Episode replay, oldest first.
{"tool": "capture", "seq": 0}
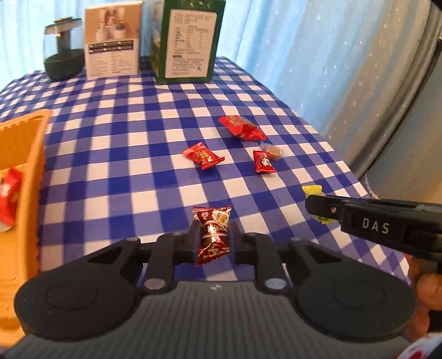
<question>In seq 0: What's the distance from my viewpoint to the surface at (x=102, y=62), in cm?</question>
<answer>37.7 cm</answer>
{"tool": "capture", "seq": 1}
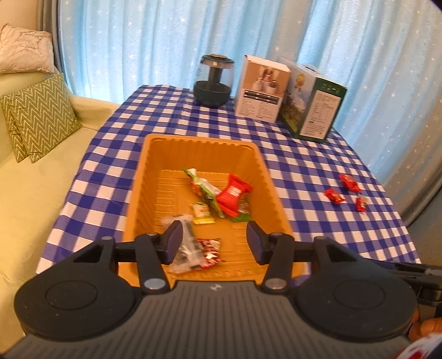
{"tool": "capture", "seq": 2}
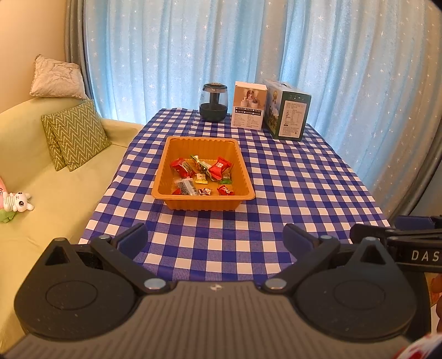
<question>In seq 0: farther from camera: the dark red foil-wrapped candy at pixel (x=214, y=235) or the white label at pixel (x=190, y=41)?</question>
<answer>the white label</answer>
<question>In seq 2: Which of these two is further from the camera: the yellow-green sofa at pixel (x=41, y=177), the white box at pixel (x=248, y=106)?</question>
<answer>the yellow-green sofa</answer>
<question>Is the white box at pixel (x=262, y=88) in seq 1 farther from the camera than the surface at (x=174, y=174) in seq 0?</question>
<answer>yes</answer>
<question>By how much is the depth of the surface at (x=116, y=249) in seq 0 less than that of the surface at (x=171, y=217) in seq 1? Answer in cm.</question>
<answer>21.5 cm</answer>
